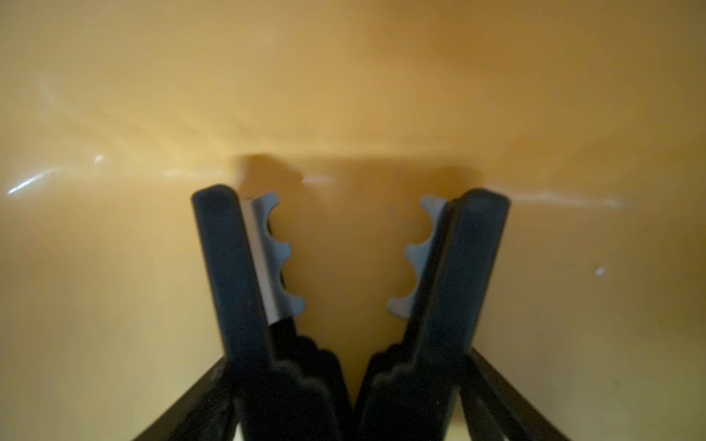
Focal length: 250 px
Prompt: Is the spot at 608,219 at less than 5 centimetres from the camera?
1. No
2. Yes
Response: 1. No

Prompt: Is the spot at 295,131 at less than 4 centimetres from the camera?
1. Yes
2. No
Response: 2. No

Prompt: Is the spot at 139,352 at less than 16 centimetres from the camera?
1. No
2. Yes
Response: 2. Yes

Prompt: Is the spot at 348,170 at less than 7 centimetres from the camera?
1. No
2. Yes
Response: 1. No

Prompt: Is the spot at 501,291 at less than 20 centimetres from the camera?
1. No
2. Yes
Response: 2. Yes

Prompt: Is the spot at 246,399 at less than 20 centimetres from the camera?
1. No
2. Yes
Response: 2. Yes

